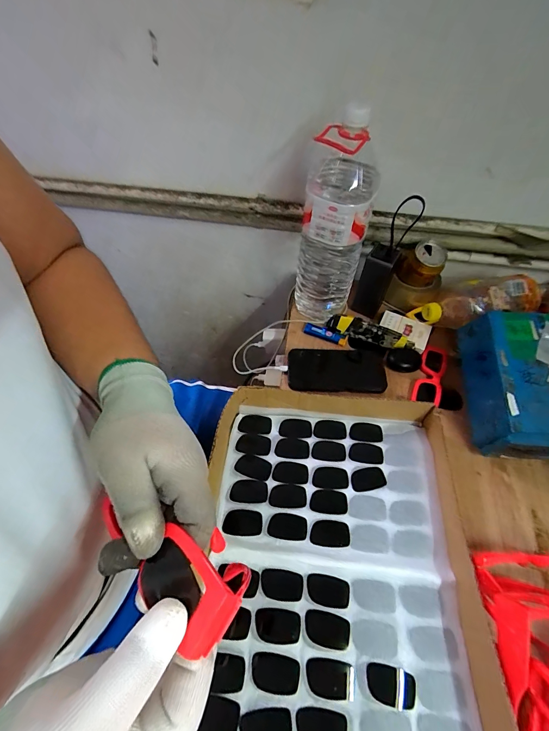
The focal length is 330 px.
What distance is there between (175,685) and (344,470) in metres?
0.333

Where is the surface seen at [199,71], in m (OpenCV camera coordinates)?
(-0.114, -0.446, 0.502)

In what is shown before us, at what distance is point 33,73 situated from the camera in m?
0.540

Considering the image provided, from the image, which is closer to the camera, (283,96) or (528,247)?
(283,96)

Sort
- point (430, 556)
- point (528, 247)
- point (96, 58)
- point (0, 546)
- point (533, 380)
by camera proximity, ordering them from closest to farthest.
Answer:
point (0, 546) < point (430, 556) < point (533, 380) < point (96, 58) < point (528, 247)

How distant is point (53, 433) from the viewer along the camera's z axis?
23.9 cm

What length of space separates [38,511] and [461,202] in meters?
0.781

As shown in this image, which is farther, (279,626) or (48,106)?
(48,106)

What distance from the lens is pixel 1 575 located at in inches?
8.27

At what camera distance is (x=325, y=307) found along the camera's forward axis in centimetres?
61.5

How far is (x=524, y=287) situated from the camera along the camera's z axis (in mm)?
590

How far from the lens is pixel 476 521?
45.0cm

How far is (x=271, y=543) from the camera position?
408 millimetres

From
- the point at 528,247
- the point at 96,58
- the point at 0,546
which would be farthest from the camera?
the point at 528,247

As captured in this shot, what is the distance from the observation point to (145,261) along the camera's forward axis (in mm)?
777

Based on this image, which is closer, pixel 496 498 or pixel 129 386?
pixel 129 386

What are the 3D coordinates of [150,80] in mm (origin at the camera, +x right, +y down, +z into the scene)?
(-189, -435, 505)

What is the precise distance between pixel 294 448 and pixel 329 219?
333mm

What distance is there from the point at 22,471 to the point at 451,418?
556 millimetres

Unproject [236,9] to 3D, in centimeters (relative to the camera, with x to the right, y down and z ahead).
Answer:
(-4.7, -43.3, 40.2)

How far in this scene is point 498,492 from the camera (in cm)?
47.0

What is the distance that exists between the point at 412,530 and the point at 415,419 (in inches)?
6.16

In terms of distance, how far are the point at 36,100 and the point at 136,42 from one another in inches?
8.61
